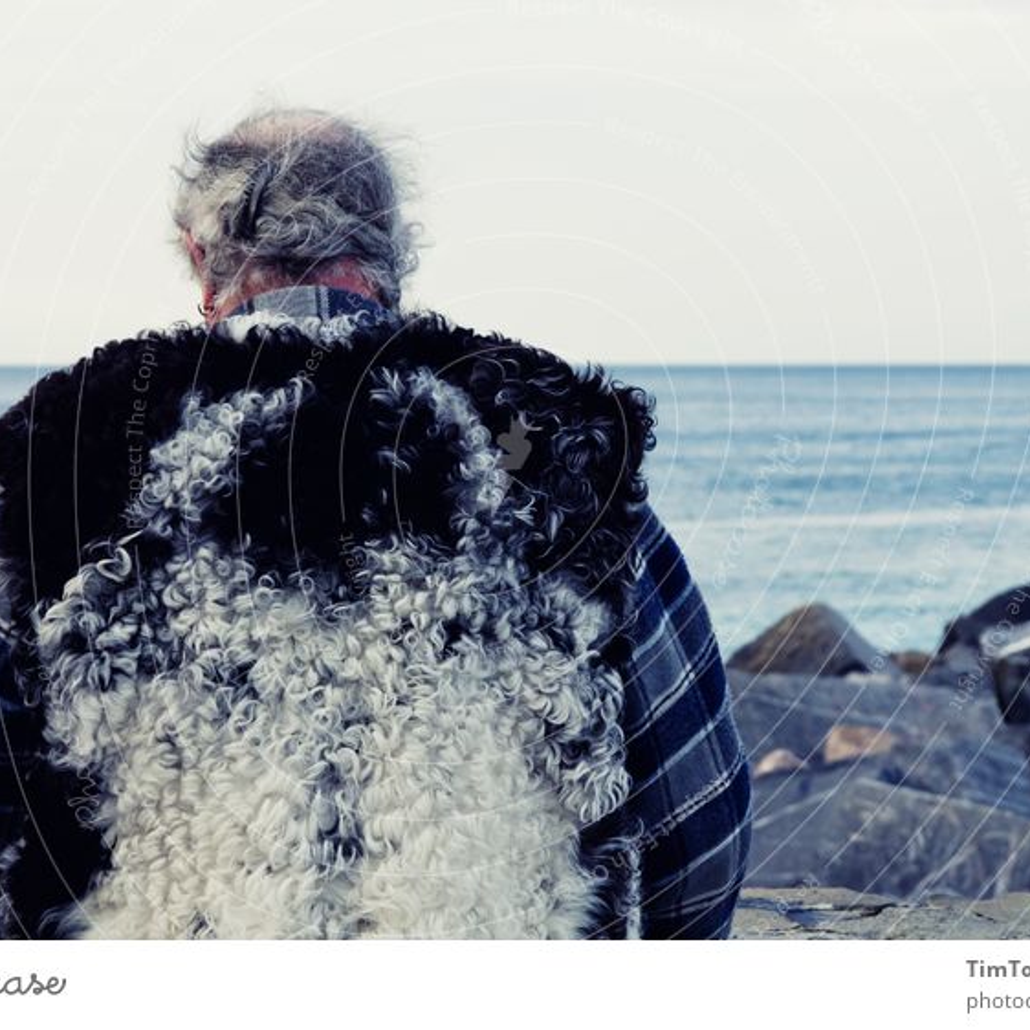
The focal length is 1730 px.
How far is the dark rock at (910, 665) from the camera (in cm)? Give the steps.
Edge pixels: (887, 655), (931, 665)
Actual size ≈ 29.2 cm
Size in the image = √((931 - 887)² + (665 - 655)²) = 45 px
Depth = focal length · actual size / size in the image = 1730 · 29.2 / 45 = 1122.6 cm
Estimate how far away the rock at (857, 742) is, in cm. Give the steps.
Edge pixels: (819, 749), (896, 738)
Actual size ≈ 33.7 cm
Size in the image = √((896 - 819)² + (749 - 738)²) = 78 px
Depth = focal length · actual size / size in the image = 1730 · 33.7 / 78 = 747.4 cm
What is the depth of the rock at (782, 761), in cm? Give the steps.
Edge pixels: (752, 771), (806, 762)
Actual size ≈ 22.2 cm
Size in the image = √((806 - 752)² + (771 - 762)²) = 55 px
Depth = focal length · actual size / size in the image = 1730 · 22.2 / 55 = 698.3 cm
